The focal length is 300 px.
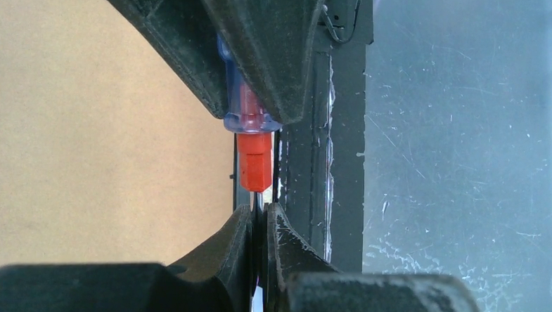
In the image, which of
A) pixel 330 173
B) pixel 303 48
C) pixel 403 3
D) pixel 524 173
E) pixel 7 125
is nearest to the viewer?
pixel 303 48

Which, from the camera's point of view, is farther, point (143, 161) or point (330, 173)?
point (330, 173)

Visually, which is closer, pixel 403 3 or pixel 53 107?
pixel 53 107

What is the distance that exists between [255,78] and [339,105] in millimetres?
307

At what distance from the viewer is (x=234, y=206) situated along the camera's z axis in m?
0.310

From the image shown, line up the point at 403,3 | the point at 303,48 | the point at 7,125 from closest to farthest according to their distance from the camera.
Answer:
the point at 303,48 → the point at 7,125 → the point at 403,3

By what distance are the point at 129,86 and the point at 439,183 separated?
15.81 inches

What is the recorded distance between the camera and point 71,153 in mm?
266

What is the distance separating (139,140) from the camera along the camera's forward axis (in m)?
0.285

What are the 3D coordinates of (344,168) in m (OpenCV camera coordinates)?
(0.083, 0.015, 0.369)

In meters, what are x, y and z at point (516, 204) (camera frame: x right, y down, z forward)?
(0.373, 0.076, 0.461)

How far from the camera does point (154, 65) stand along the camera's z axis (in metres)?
0.295

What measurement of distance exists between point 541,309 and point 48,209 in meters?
0.668

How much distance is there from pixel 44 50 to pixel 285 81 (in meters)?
0.281

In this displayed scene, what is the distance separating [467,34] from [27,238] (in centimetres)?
60.1

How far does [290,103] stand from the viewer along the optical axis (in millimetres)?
94

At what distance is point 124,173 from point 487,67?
53.0 cm

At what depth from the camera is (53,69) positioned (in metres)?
0.266

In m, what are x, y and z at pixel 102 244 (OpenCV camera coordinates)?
(-0.155, 0.079, 0.267)

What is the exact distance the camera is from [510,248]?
0.449 metres

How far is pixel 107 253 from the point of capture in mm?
268

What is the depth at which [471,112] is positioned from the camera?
1.465ft
